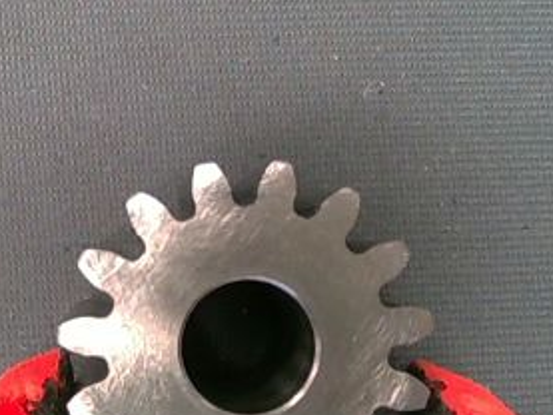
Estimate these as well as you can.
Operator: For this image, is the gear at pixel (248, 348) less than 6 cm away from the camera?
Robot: no
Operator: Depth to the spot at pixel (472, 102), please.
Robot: 11.6 cm
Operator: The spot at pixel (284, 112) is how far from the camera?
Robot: 11.1 cm
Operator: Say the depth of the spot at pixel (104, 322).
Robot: 9.4 cm
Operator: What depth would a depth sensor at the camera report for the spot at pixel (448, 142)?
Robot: 11.5 cm
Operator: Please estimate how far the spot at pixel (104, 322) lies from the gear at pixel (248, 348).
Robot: 1.9 cm
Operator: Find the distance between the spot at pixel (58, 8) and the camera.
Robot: 10.6 cm
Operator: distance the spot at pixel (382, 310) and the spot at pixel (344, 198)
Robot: 1.4 cm
